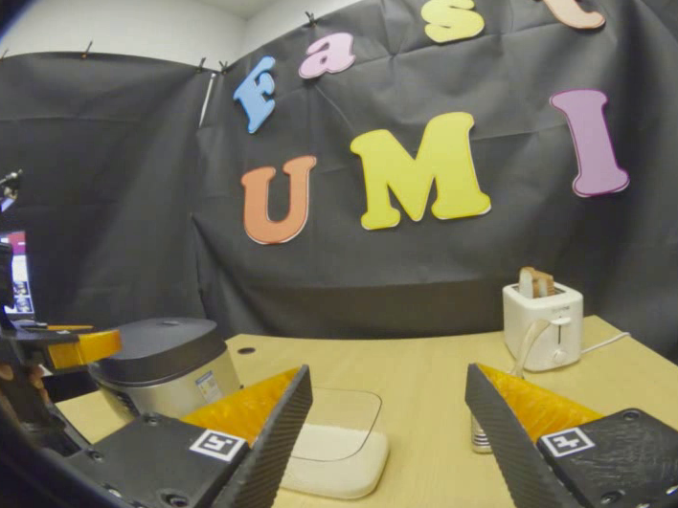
Query: Of the spot at <457, 206> and the spot at <310, 89>, which lies nearer to the camera?
Result: spot at <457, 206>
Query: Is distance camera to the spot at <549, 43> smaller than 130cm?
Result: Yes.
Query: how far between the spot at <202, 116> and the spot at <315, 63>
Use cm.
Result: 61.1
Query: Estimate the camera's range to the spot at <315, 63>. Use cm.
Result: 95.0
